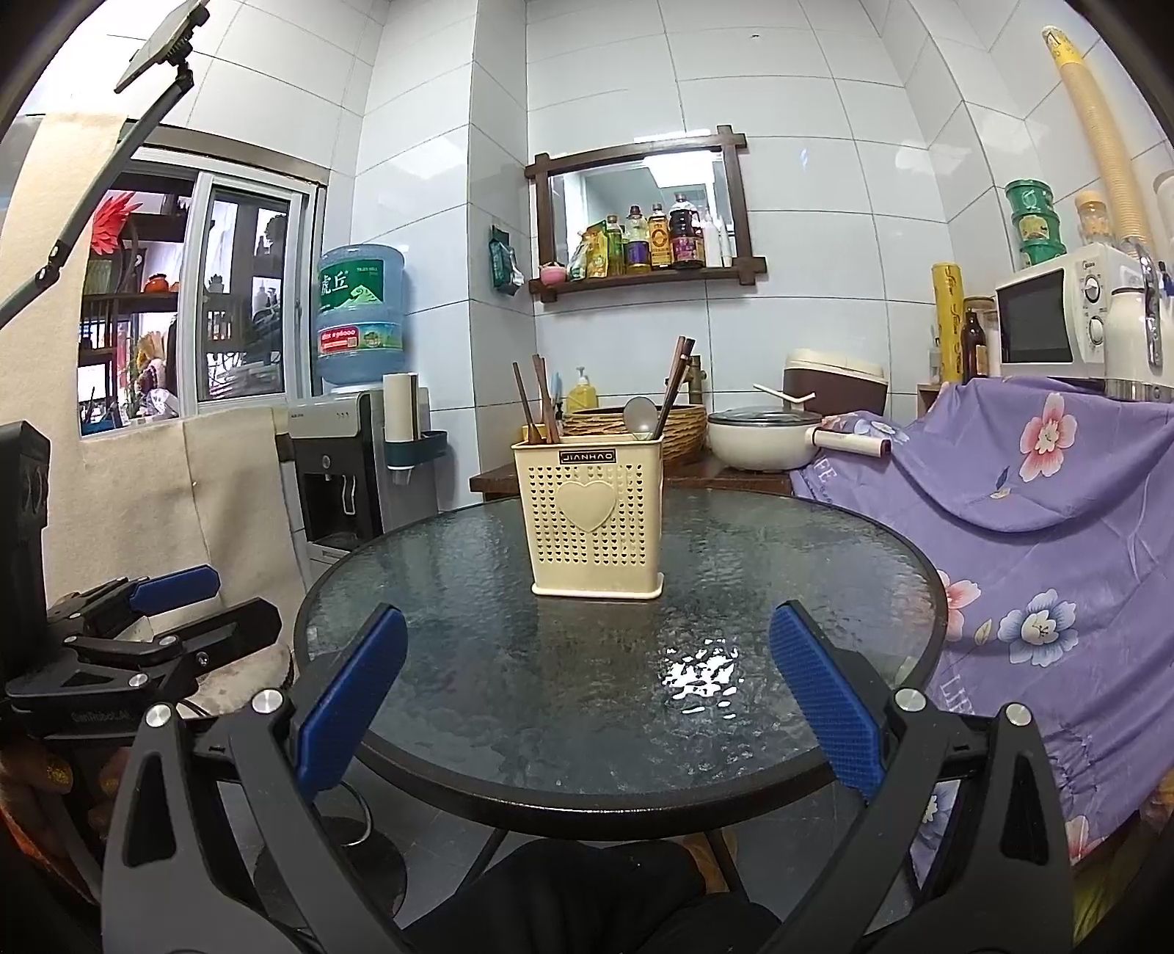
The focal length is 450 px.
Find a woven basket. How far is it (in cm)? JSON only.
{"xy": [687, 425], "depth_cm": 107.4}
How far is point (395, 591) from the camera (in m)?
0.47
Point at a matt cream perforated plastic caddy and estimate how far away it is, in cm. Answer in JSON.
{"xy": [588, 492], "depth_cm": 42.1}
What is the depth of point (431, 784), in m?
0.20
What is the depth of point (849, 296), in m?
1.16
